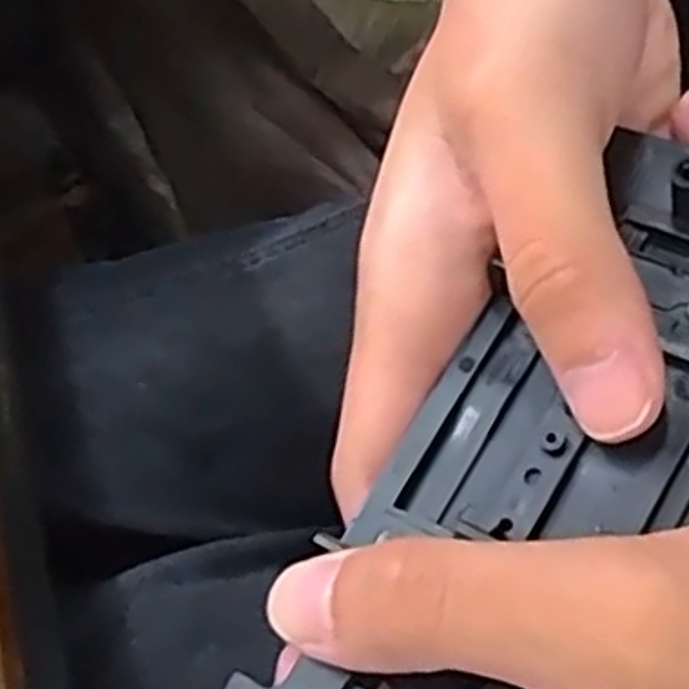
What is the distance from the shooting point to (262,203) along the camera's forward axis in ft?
2.784

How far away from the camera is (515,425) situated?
0.166m

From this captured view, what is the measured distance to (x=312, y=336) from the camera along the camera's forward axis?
0.391 m

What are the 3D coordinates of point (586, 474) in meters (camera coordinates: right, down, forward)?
(0.037, 0.020, 0.155)

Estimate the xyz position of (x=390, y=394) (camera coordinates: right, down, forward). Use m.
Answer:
(0.008, 0.008, 0.172)

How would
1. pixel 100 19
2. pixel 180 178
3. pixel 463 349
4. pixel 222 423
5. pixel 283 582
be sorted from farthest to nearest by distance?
pixel 180 178
pixel 100 19
pixel 222 423
pixel 463 349
pixel 283 582

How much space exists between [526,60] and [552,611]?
0.271ft

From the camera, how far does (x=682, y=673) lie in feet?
0.389

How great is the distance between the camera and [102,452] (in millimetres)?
343

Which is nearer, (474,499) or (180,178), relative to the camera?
(474,499)

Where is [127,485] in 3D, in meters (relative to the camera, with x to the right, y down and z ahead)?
(-0.072, 0.047, 0.347)

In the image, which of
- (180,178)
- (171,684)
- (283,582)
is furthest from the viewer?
(180,178)

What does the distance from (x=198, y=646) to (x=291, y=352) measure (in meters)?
0.122

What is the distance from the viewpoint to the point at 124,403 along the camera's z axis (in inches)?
13.80

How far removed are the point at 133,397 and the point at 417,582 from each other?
0.779 ft

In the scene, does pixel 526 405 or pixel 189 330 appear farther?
pixel 189 330

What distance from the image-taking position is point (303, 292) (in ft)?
1.299

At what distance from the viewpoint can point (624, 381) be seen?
0.491 feet

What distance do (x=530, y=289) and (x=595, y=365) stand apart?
0.015 metres

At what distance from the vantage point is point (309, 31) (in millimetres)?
694

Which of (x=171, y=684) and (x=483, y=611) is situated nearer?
(x=483, y=611)

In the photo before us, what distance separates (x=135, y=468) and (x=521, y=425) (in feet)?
0.692

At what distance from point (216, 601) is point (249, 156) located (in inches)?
21.20
